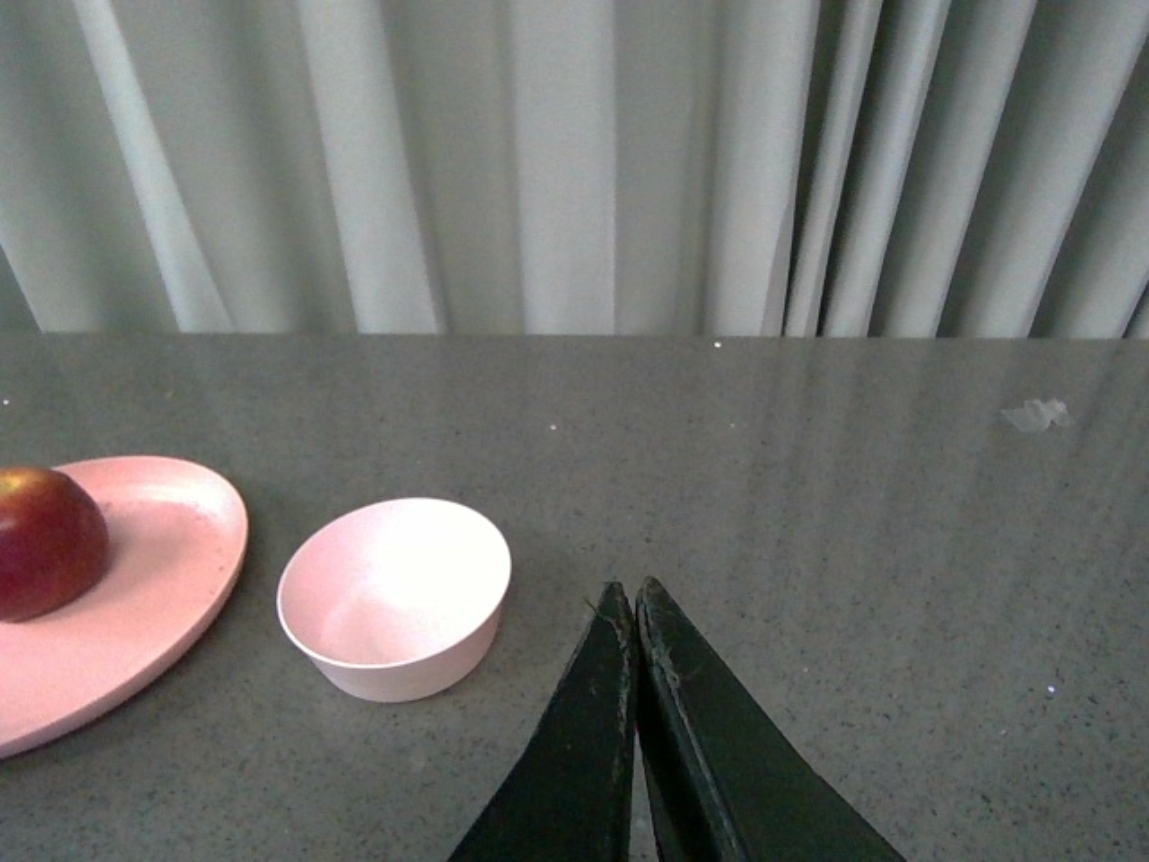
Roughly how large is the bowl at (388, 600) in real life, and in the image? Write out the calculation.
True span ≈ 12.1 cm
Edges: (322, 672), (480, 513)
Apparent span = √((480 − 322)² + (672 − 513)²) = 224 px
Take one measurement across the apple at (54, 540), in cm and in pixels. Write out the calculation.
True span ≈ 7.8 cm
Edges: (54, 471), (54, 607)
Apparent span = 607 − 471 = 136 px
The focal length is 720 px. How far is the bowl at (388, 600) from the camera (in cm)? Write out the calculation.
Distance = focal length × true span ÷ apparent span = 720 × 12.1 ÷ 224 = 38.9 cm
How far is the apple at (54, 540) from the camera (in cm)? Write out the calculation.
Distance = focal length × true span ÷ apparent span = 720 × 7.8 ÷ 136 = 41.3 cm
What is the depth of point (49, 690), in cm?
36.6
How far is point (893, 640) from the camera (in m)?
0.395
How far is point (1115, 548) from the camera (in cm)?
45.6
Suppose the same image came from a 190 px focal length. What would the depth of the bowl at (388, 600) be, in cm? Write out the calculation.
Distance = focal length × true span ÷ apparent span = 190 × 12.1 ÷ 224 = 10.3 cm
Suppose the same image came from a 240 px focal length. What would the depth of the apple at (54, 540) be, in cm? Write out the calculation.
Distance = focal length × true span ÷ apparent span = 240 × 7.8 ÷ 136 = 13.8 cm
